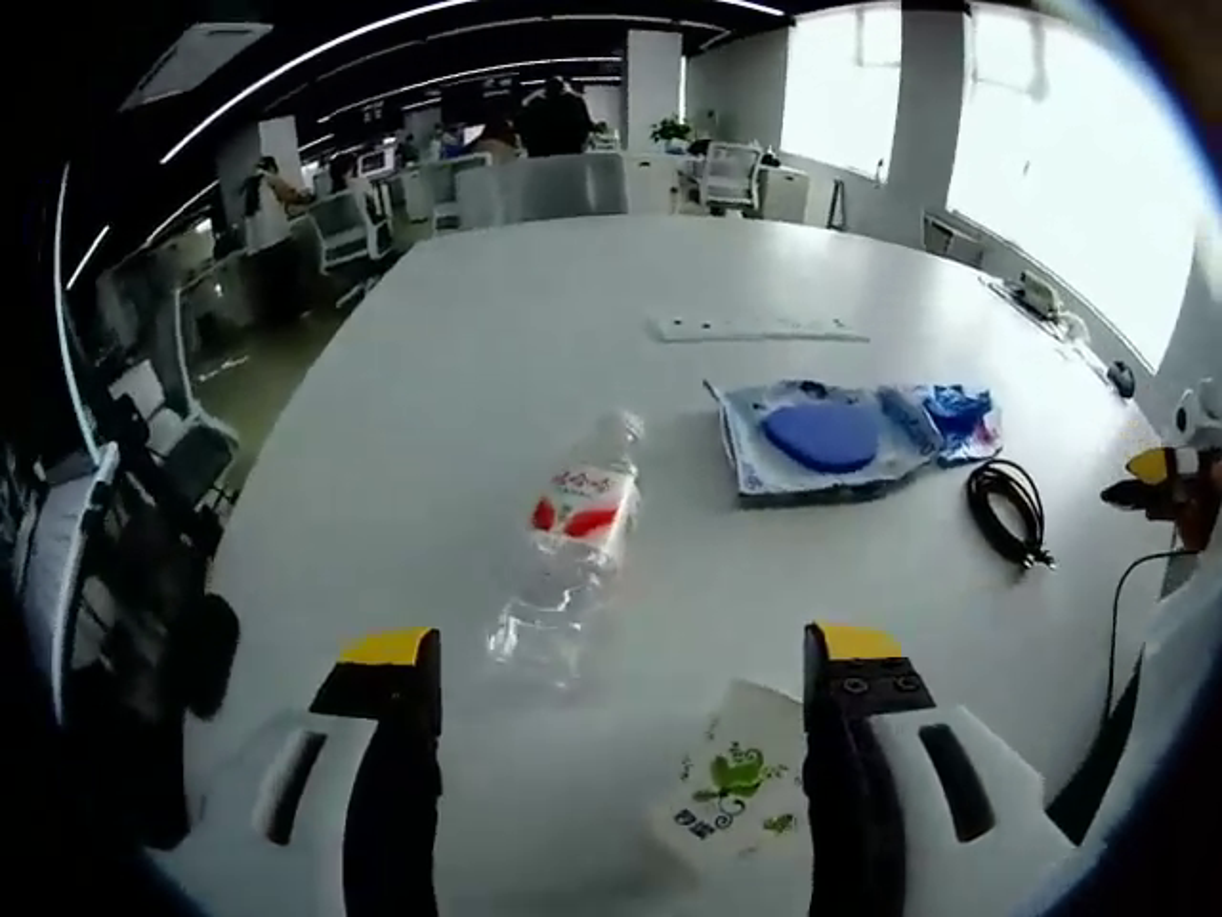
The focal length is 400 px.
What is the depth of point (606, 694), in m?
0.184
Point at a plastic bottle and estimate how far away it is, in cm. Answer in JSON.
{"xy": [583, 516], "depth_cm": 19.8}
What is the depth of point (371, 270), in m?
2.169
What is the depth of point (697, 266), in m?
0.583
